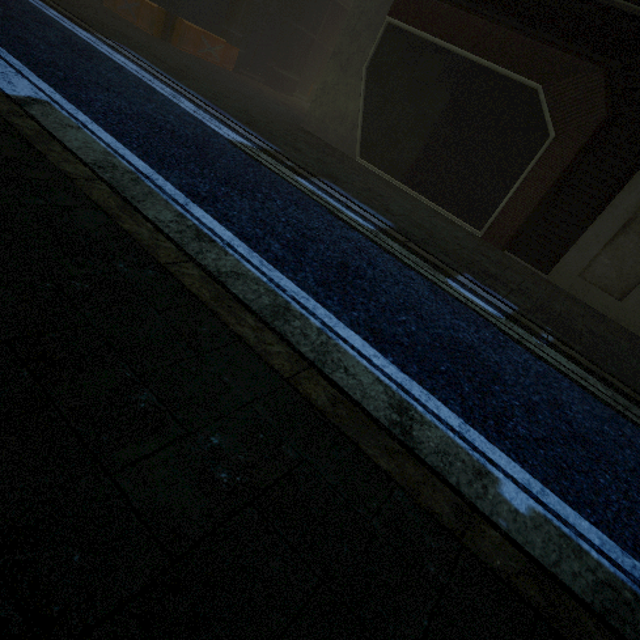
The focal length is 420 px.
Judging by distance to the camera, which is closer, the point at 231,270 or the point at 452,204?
the point at 231,270

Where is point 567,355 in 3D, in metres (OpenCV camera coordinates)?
(3.36, 0.50, 5.99)

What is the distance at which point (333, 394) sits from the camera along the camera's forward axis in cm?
262

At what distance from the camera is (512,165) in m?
10.4

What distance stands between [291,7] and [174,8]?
537cm

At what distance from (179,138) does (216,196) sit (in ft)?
6.34

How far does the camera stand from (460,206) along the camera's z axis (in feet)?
36.6

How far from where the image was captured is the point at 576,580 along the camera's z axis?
236 cm

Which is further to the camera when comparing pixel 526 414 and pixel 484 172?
pixel 484 172

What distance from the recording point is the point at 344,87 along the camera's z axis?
12.1m

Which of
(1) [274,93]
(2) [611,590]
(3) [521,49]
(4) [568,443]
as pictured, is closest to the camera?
(2) [611,590]

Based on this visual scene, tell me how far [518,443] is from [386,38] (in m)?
11.5

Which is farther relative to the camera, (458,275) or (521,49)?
(521,49)

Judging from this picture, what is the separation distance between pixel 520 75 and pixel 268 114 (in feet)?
20.2

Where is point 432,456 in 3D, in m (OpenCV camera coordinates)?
(0.70, 0.86, 2.66)

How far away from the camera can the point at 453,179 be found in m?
11.1

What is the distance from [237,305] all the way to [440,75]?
10.5 meters

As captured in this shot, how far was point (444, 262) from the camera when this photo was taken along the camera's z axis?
22.6ft

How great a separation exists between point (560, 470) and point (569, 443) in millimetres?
577

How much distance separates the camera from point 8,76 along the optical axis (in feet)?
15.3

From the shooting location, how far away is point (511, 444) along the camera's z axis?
10.5ft

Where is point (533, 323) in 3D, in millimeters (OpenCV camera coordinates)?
(3101, 71, 6394)

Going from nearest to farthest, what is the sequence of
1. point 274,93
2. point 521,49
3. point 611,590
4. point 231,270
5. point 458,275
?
point 611,590 < point 231,270 < point 458,275 < point 521,49 < point 274,93
